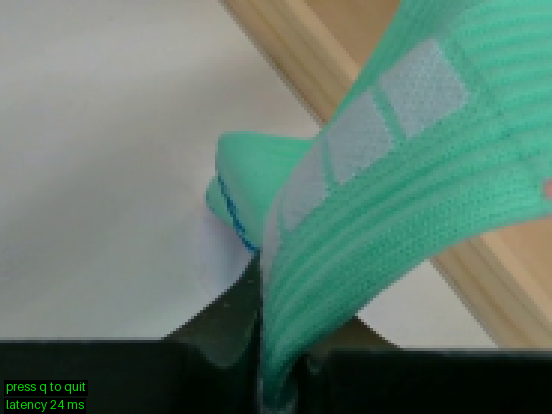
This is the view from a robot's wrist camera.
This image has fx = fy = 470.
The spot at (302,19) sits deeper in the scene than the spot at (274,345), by 24.2 centimeters.
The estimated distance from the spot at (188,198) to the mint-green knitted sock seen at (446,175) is 23.5 centimeters.
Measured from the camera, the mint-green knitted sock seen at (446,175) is 6.7 centimeters away.
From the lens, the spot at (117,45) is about 31.1 centimeters away.
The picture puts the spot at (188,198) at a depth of 28.9 centimeters.
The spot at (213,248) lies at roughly 28.3 centimeters from the camera.
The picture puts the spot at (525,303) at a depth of 31.1 centimeters.
